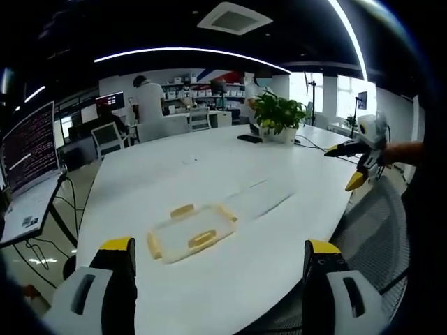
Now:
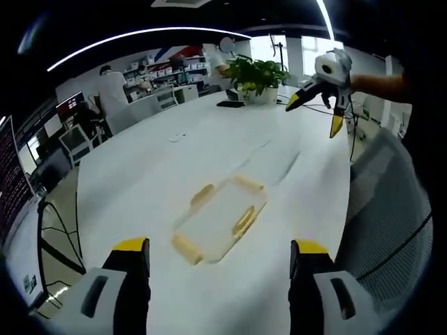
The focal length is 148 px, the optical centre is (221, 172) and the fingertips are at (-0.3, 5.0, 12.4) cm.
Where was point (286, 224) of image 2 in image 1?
[242, 255]
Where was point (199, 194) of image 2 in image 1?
[179, 210]
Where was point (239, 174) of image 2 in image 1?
[221, 203]
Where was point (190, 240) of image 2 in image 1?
[158, 240]
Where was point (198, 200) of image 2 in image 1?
[177, 214]
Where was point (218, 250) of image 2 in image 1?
[175, 254]
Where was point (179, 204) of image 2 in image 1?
[165, 213]
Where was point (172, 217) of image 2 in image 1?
[154, 220]
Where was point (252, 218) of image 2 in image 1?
[213, 240]
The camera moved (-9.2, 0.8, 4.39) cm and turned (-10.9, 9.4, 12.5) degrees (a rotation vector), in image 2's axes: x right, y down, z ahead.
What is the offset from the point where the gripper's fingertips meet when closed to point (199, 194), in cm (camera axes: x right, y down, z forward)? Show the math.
Same point in image 1: (179, 210)
Lens distortion: small
With the camera's turn undone = (179, 210) rotated by (10.9, -9.4, -12.5) degrees = (160, 193)
Parallax in x = 160 - 199 = -39 px
Pixels from centre = 160 - 221 = -61 px
Depth = (focal length * move right - pixels from centre * move ahead) / parallax = (148 * (-9.2) - (-61) * 4.39) / (-39) = (-1361.6 - (-267.79)) / (-39) = -1093.81 / (-39) = 28.0 cm
Right of the camera = (x - centre x) * depth / focal length = (199 - 221) * 28.0 / 148 = -4.2 cm
Down from the camera = (y - centre y) * depth / focal length = (194 - 172) * 28.0 / 148 = 4.2 cm
From the fingertips = (right, down, depth) - fingertips = (-4.2, 4.2, 28.0) - (-0.3, 5.0, 12.4) = (-3.9, -0.8, 15.6) cm
Between the fingers? no
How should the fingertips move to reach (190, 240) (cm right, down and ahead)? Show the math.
Same point in image 1: (158, 240)
Lens distortion: too large to triangulate
Estimated depth ~ 23.3 cm
Right of the camera ~ -5.3 cm
Down from the camera ~ 11.6 cm
From the fingertips = (right, down, depth) - fingertips = (-5.3, 11.6, 23.3) - (-0.3, 5.0, 12.4) = (-5.0, 6.6, 10.9) cm
Between the fingers? no
